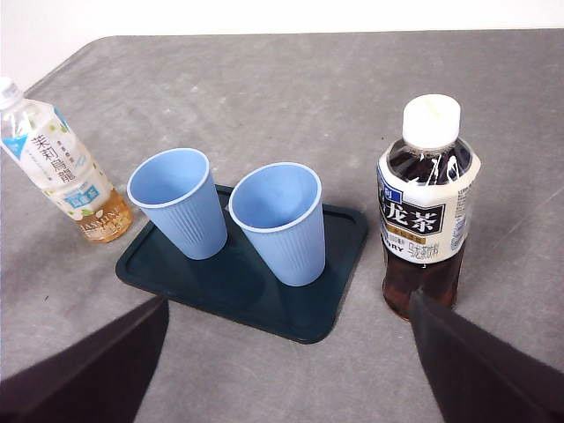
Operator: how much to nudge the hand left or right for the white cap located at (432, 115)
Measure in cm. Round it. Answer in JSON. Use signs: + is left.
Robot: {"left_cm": -8}
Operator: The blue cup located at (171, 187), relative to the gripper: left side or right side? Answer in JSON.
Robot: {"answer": "left"}
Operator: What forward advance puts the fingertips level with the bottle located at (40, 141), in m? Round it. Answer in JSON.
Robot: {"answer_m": 0.27}
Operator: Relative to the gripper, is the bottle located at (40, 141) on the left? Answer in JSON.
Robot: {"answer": true}
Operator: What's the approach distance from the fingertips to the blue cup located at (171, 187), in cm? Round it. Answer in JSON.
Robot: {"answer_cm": 30}
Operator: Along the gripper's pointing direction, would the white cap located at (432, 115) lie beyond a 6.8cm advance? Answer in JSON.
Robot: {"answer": true}
